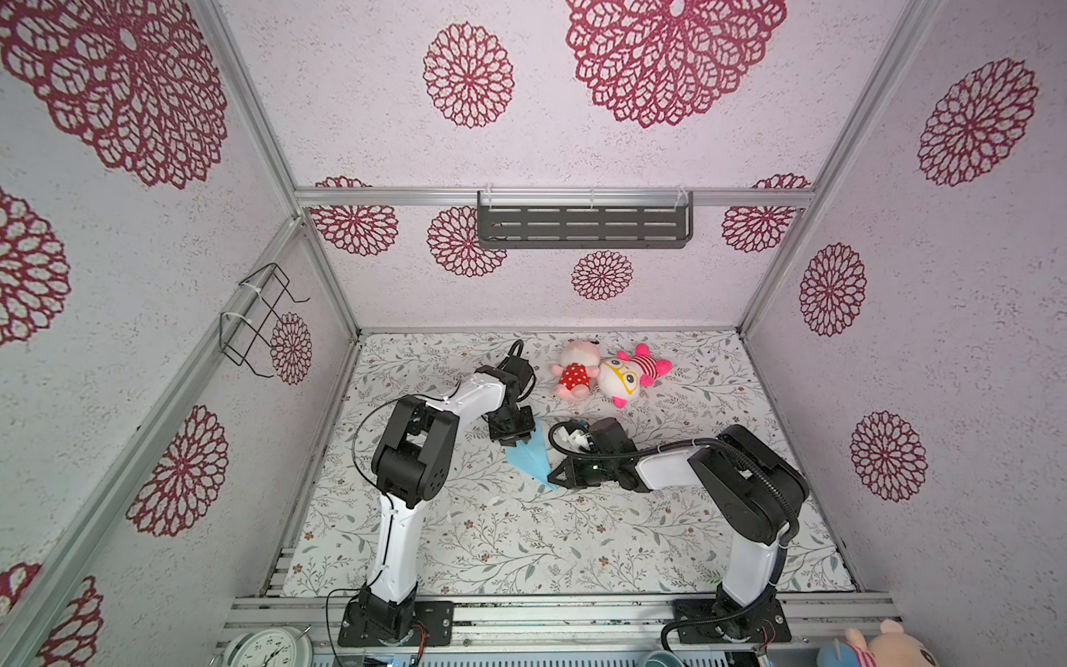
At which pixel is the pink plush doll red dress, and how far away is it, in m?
(579, 360), 1.082 m
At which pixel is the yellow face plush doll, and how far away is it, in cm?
(621, 377), 102.5 cm
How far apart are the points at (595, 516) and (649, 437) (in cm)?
24.5
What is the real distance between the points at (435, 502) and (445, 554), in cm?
11.4
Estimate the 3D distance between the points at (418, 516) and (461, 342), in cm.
69.5
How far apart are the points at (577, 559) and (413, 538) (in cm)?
36.1
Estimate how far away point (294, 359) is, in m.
0.988
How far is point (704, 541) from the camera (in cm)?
85.5
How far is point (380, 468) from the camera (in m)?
0.575
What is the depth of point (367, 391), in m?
1.099
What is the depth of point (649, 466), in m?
0.693
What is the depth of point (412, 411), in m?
0.578
